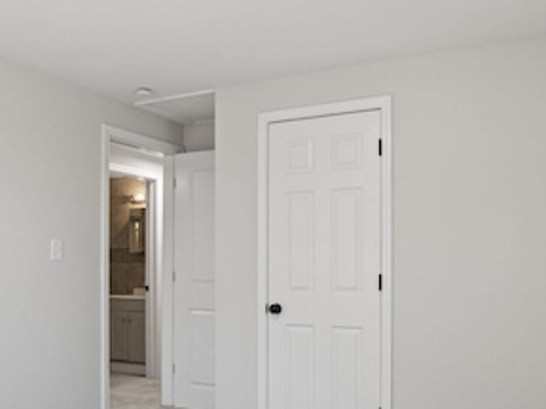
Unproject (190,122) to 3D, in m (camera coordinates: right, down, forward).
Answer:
(-0.67, -0.65, 5.15)

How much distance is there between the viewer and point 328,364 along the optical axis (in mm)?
3534

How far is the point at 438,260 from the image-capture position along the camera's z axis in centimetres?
328

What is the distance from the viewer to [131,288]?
24.1ft

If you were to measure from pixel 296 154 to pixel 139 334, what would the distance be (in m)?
3.57

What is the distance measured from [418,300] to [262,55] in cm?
161

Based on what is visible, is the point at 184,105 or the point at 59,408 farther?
the point at 184,105

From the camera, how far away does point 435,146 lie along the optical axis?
3.37m

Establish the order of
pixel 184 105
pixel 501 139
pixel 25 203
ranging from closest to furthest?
pixel 501 139, pixel 25 203, pixel 184 105

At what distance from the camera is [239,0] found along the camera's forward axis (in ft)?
9.42

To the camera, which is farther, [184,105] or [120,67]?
[184,105]

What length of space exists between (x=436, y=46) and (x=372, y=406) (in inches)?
79.3

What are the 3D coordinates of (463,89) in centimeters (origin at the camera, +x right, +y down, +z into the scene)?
(103, -60, 333)

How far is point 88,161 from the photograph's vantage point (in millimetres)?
4230

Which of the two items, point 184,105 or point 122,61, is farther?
point 184,105

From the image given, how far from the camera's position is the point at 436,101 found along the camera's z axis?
3.39 meters

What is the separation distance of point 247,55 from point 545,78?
5.19 ft

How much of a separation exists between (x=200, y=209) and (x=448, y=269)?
2.24 meters

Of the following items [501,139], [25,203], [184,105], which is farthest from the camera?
[184,105]

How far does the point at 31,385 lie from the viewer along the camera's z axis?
368 centimetres

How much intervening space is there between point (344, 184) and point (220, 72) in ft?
3.34

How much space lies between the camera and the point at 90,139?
4.25 meters

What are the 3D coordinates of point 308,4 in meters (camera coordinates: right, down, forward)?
(0.16, -0.89, 2.89)
